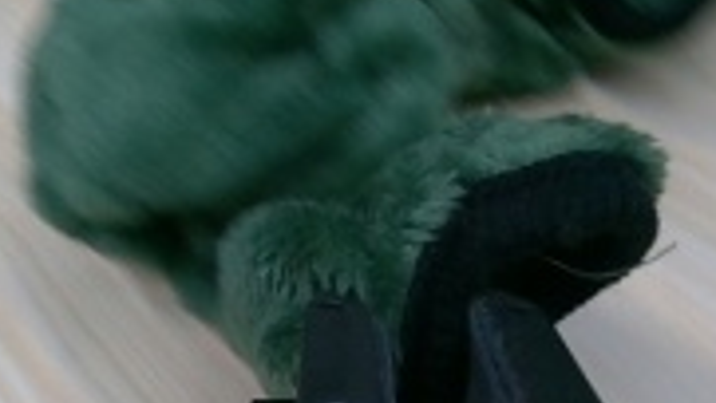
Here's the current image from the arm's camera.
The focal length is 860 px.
Operator: closer one? the surface at <104, 310> / the surface at <405, 318>
Options: the surface at <104, 310> | the surface at <405, 318>
Robot: the surface at <405, 318>
Operator: Range to the surface at <85, 322>?
Options: 0.049 m | 0.196 m | 0.078 m | 0.124 m
Robot: 0.196 m
Operator: how far the surface at <104, 310> from the surface at <405, 318>
Options: 0.112 m | 0.166 m
Robot: 0.112 m
Operator: Would you say the surface at <611, 45> is behind the surface at <104, 191>, depth-wise, from the camera's view?
Options: No | Yes
Robot: Yes
Operator: depth of the surface at <148, 401>
Options: 0.125 m | 0.398 m | 0.184 m | 0.271 m
Robot: 0.184 m
Operator: What's the camera's distance to the surface at <334, 163>?
Options: 0.224 m | 0.156 m
Robot: 0.156 m
